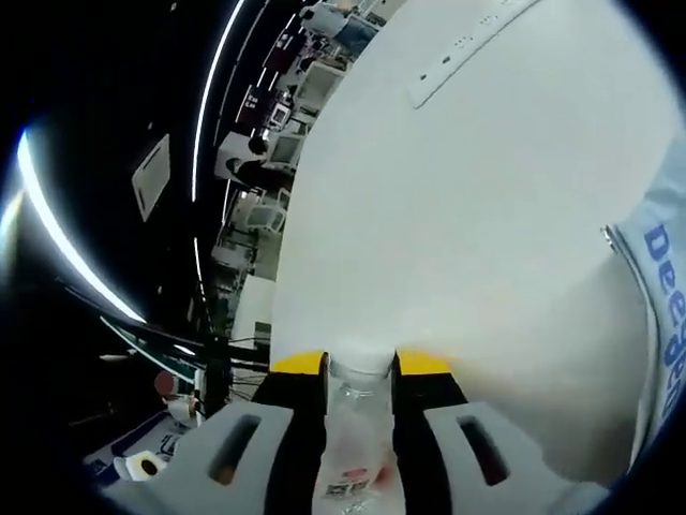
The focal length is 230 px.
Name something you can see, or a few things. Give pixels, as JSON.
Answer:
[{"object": "bottle", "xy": [353, 456]}, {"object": "blue-and-white packet", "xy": [659, 322]}]

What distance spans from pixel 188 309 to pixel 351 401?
5.39 metres

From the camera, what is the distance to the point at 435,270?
12.0cm

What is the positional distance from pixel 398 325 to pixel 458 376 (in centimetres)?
5.3

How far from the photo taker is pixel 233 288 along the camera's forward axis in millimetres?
4439

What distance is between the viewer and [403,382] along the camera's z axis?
81 millimetres

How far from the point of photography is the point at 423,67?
0.591 feet

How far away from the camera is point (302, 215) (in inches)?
17.20

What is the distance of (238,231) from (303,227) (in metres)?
4.81

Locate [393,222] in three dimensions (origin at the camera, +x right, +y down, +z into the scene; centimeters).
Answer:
(2.9, -2.0, 16.7)

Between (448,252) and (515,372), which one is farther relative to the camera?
(448,252)

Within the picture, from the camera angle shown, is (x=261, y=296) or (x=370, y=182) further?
(x=261, y=296)

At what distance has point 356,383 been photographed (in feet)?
0.35

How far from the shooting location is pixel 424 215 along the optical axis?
0.455 feet

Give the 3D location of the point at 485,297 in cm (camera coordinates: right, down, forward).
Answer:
(5.9, 2.2, 8.9)

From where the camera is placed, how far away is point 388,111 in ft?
0.74

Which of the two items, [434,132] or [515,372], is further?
[434,132]

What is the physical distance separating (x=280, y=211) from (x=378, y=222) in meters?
2.94
